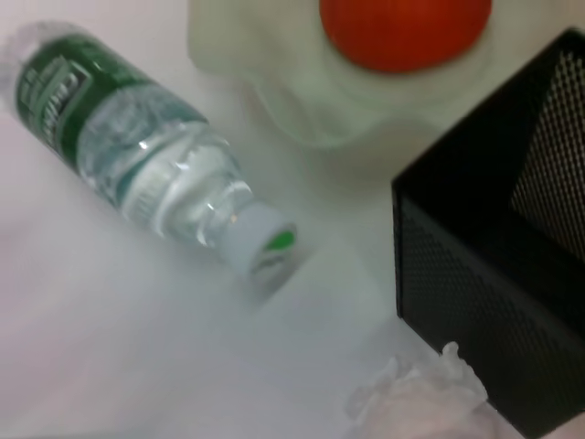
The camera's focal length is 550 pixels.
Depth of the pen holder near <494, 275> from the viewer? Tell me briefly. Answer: I'd say 13.8 cm.
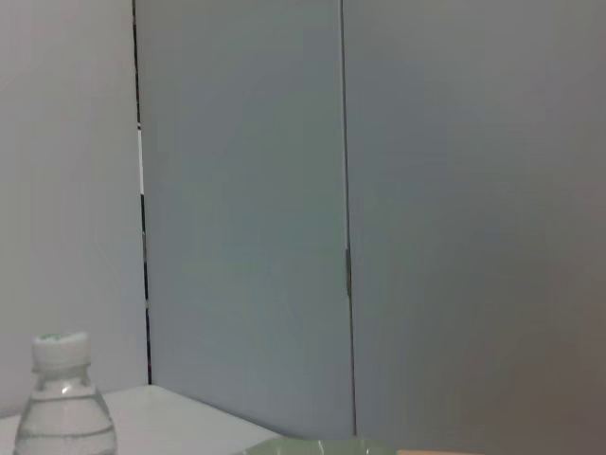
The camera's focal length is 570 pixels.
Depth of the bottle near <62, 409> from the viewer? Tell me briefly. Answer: I'd say 33.9 cm.
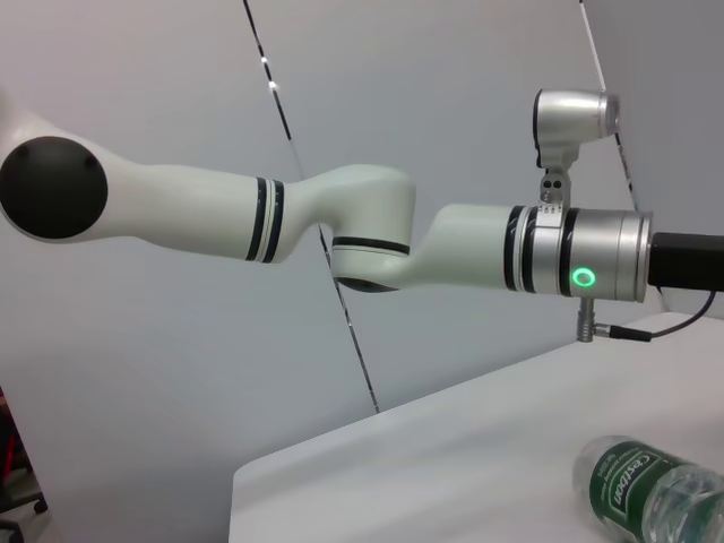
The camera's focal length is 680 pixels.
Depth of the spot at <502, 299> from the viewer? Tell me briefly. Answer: I'd say 91.0 cm.
